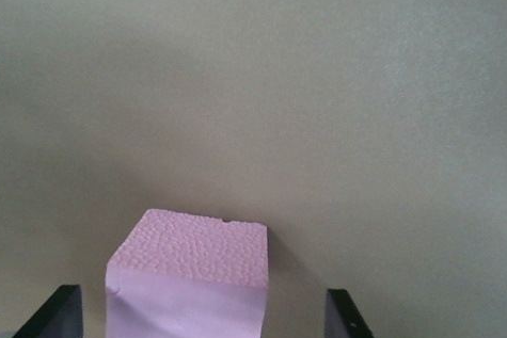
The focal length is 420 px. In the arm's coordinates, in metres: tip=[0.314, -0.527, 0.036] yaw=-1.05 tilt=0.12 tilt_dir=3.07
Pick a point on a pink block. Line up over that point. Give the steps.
Pink block: pixel (188, 275)
Going straight down, the gripper lands at: (204, 309)
Error right in the picture ≈ -0.002 m
Error up in the picture ≈ 0.022 m
Picture right, in the arm's axes = (cos(yaw), sin(yaw)) = (cos(-1.05), sin(-1.05)) = (0.498, -0.867)
Picture up, in the arm's axes = (-sin(yaw), cos(yaw)) = (0.867, 0.498)
Move = error right × picture right + error up × picture up = -0.002 × (0.498, -0.867) + 0.022 × (0.867, 0.498) = (0.018, 0.013) m
Goal = tip + move = (0.314, -0.527) + (0.018, 0.013) = (0.332, -0.514) m
Distance to move = √(0.018² + 0.013²) = 0.022 m
Lined up already (within 0.02 m)? 0.022 ≥ 0.02, so no
